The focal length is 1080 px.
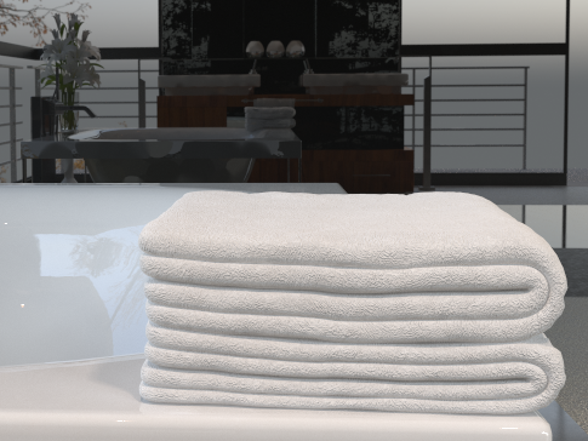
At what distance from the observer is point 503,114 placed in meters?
3.87

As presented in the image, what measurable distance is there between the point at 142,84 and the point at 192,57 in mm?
203

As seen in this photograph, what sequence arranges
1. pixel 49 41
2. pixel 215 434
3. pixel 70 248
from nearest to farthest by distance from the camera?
pixel 215 434, pixel 70 248, pixel 49 41

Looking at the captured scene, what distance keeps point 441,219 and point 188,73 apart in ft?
9.98

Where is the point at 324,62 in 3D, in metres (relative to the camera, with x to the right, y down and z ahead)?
(0.11, -0.56, 3.82)

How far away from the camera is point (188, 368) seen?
784 mm

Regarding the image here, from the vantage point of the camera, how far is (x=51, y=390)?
0.81 m

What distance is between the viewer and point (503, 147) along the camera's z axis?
3882mm

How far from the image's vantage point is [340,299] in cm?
77

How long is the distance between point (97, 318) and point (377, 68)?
5.73 feet

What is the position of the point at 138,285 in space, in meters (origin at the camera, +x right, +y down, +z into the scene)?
(-0.36, 0.15, 2.46)

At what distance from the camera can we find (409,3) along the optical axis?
3809 mm

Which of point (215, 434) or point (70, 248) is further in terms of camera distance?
point (70, 248)

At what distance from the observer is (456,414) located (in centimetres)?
78

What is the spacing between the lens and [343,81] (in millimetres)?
3836

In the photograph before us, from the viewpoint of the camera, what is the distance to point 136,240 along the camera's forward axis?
2.48 metres

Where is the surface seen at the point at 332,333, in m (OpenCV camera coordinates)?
(0.03, 0.08, 0.77)

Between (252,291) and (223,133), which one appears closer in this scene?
(252,291)

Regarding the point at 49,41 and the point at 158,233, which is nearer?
the point at 158,233

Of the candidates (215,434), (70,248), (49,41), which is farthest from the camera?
(49,41)

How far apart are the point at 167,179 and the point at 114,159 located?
0.21 m

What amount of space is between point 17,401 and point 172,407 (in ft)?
0.38

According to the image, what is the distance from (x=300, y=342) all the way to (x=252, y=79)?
3.10 m
